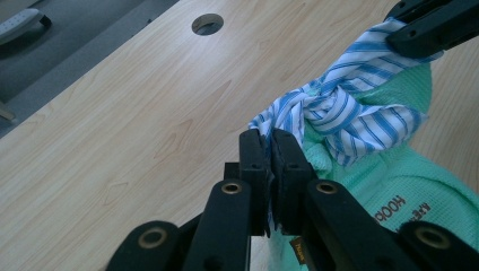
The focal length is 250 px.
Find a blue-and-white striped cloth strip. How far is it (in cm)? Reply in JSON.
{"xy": [345, 106], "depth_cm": 10.1}
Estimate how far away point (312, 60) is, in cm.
30.5
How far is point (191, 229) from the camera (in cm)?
6.7
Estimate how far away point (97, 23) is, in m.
1.231
